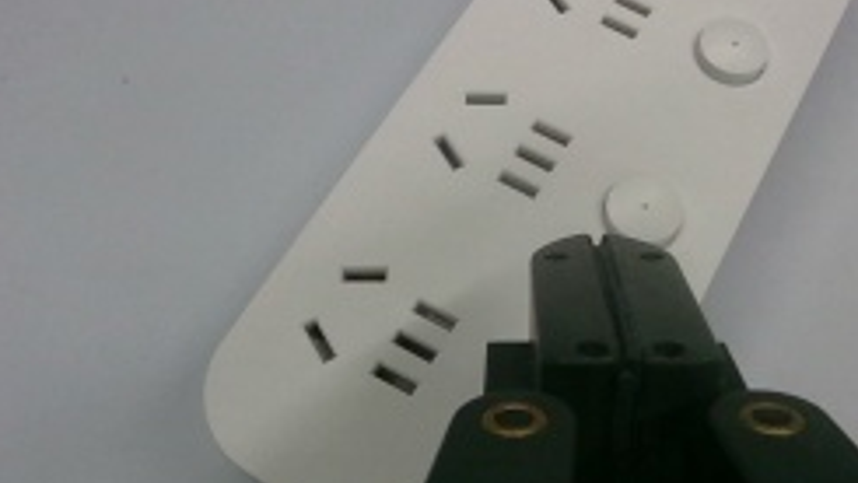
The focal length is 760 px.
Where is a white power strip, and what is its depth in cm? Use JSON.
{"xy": [590, 113], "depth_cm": 14.5}
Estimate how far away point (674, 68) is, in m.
0.150
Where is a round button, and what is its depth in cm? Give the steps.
Position in the image: (730, 40)
Opposite edges: (698, 52), (768, 52)
Apparent size = 768 - 698 = 70 px
Real size ≈ 1.4 cm
Distance = focal length × real size / apparent size = 760 × 1.4 / 70 = 15.2 cm
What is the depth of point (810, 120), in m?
0.187
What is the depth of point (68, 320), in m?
0.157
